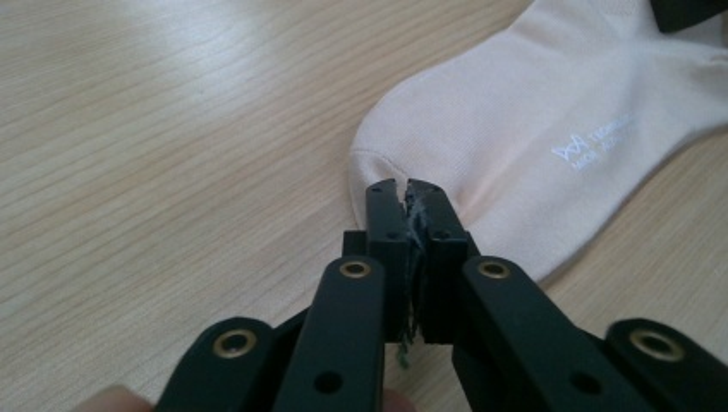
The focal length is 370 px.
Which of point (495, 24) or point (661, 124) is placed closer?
point (661, 124)

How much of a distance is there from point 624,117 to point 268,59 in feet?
0.476

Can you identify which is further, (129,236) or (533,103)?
(533,103)

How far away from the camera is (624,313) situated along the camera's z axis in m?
0.110

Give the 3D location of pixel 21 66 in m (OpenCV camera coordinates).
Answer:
(-0.138, -0.056, 0.149)

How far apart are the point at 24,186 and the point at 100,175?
0.023m

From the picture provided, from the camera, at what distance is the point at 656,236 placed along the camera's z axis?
123mm

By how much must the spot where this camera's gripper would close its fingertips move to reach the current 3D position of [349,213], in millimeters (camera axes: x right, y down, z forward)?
(-14, -5, 7)

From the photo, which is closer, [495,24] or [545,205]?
[545,205]

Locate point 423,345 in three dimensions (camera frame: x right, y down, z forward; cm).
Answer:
(1.6, 3.7, 9.8)

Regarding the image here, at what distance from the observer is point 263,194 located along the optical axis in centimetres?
12.4

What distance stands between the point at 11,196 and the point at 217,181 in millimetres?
65

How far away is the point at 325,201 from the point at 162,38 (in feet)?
0.359

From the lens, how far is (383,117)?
120mm

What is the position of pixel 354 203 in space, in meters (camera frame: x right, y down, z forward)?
(-0.003, -0.001, 0.118)

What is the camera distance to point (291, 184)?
127 millimetres

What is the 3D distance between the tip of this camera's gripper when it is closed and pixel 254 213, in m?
0.046

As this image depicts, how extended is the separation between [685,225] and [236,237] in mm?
149

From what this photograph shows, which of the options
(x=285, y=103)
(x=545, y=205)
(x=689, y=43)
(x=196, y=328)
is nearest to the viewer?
(x=196, y=328)

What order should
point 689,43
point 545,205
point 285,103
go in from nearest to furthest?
point 545,205 < point 285,103 < point 689,43

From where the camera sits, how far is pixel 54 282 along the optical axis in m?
0.107

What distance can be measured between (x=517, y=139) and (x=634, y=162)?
48mm

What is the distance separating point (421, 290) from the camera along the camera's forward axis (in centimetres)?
7.9

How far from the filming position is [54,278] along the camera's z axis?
0.108 metres

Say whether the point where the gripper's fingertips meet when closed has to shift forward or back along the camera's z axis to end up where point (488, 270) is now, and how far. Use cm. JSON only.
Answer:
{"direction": "back", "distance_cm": 4.1}

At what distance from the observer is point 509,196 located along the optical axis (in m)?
0.114

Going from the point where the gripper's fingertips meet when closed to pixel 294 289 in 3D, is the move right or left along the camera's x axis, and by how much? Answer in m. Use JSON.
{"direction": "left", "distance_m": 0.030}
